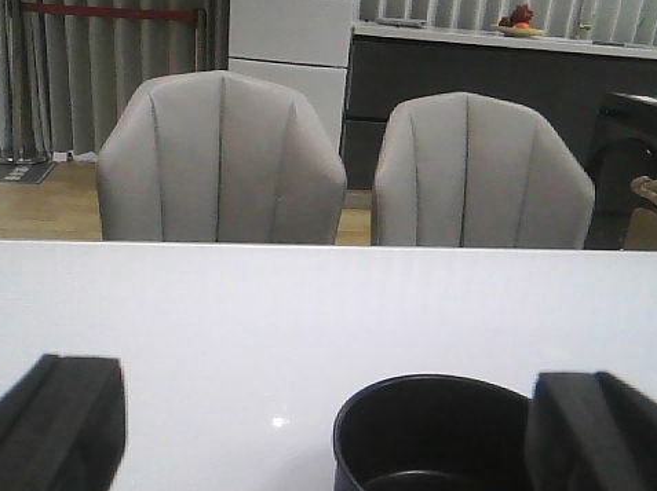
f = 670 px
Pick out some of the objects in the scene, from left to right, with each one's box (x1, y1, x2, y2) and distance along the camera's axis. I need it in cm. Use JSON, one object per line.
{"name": "beige chair", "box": [98, 72, 346, 243], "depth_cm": 142.9}
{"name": "beige chair", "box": [372, 92, 594, 249], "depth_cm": 150.3}

